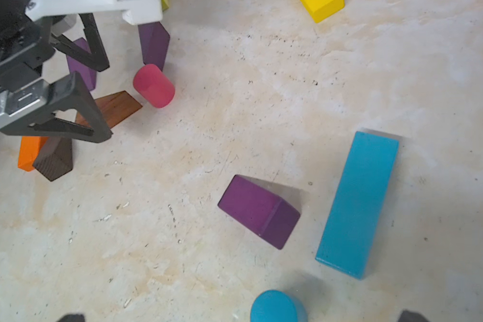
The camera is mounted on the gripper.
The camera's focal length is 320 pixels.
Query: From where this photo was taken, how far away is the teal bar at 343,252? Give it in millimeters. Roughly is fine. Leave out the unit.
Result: 204
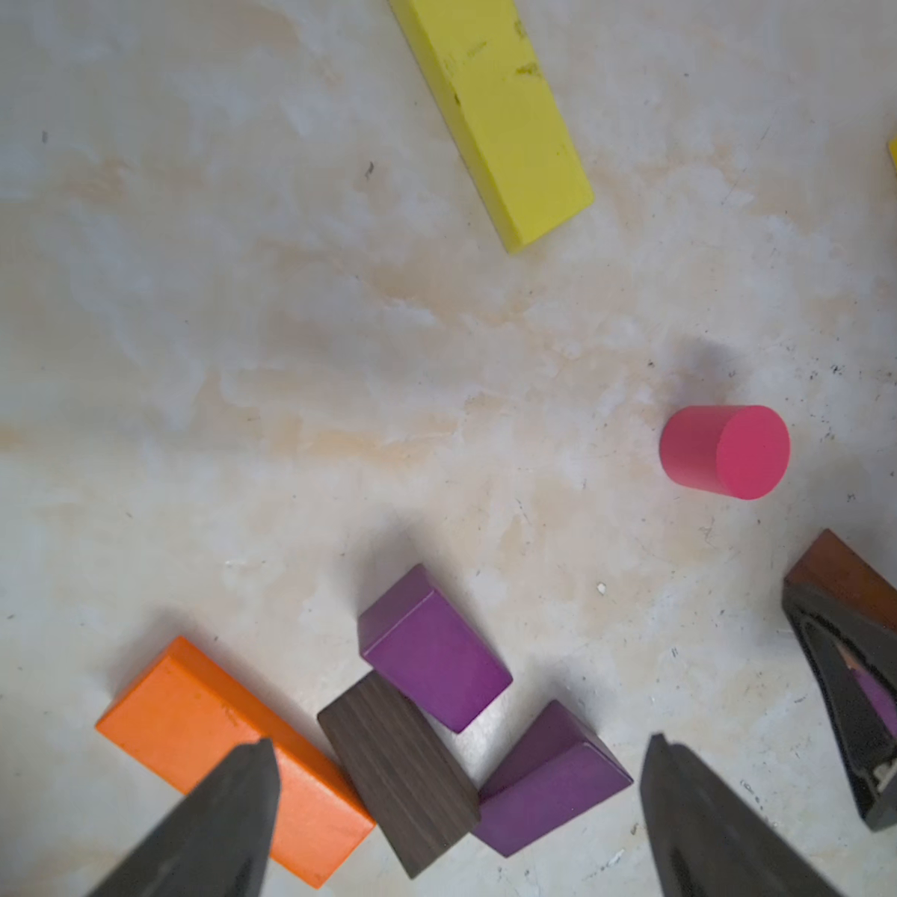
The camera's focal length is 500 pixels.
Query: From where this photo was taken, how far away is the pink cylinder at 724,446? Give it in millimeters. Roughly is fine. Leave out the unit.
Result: 166
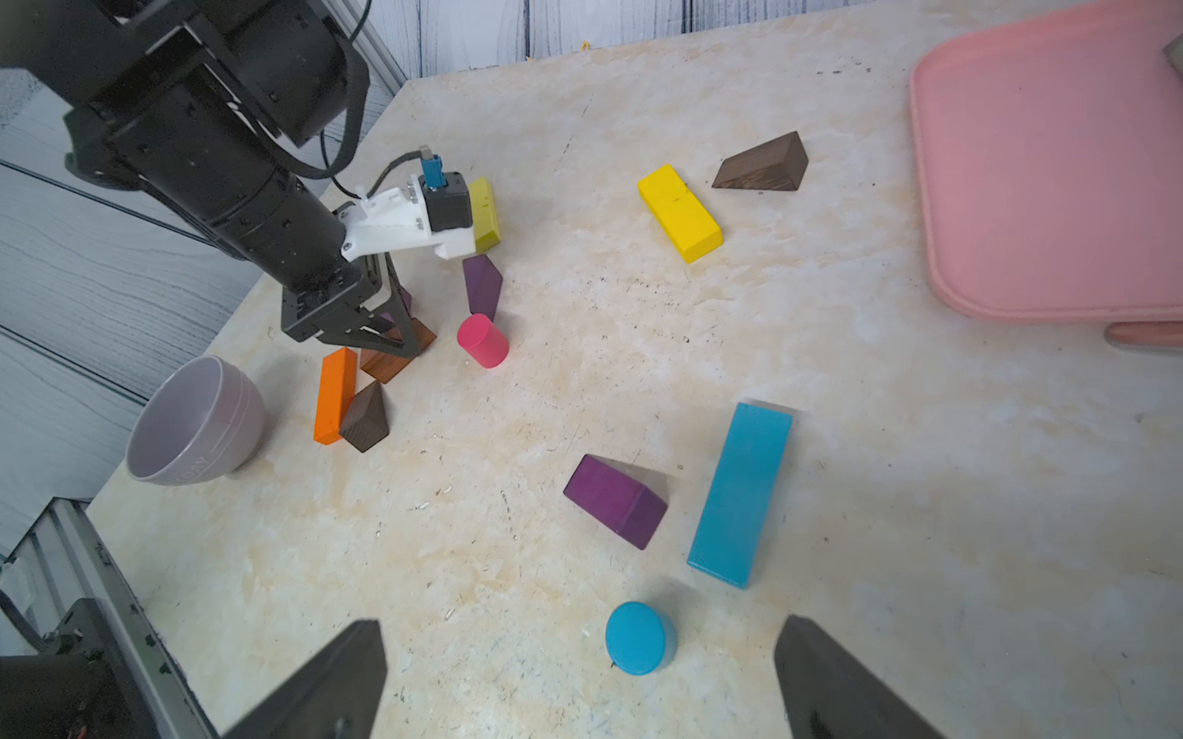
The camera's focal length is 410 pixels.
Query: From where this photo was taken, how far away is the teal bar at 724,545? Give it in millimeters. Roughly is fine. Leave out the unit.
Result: 211
